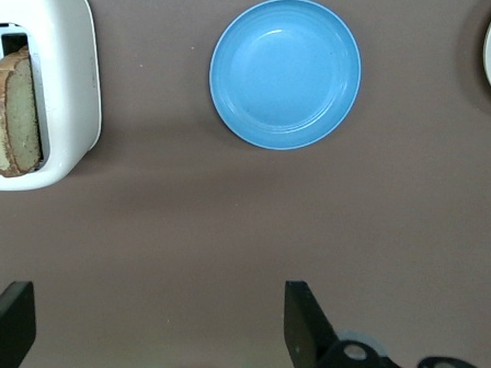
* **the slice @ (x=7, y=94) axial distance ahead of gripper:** 19.7 cm
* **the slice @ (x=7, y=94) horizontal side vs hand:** left
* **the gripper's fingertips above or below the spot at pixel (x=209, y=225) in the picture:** below
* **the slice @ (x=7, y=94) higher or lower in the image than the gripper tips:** higher
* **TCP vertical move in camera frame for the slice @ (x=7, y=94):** up
